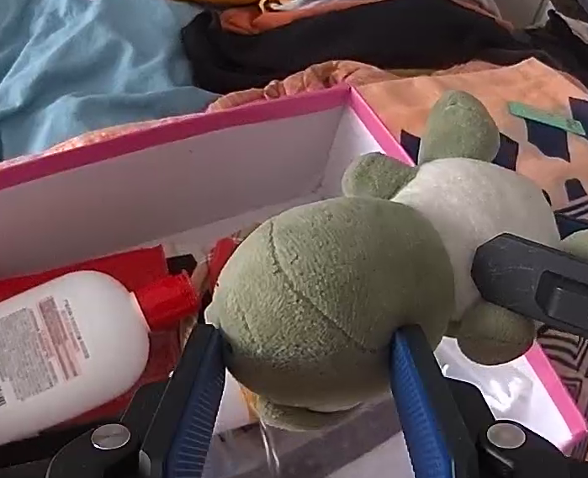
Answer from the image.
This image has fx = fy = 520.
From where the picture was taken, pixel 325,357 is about 11.2 cm away.
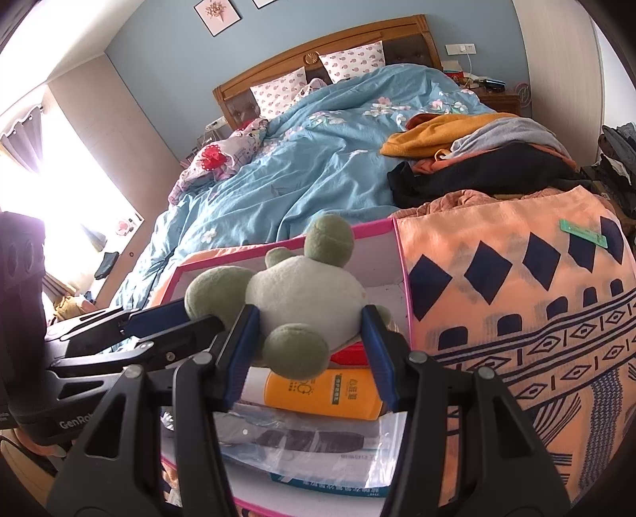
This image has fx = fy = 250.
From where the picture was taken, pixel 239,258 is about 27.2 cm away.
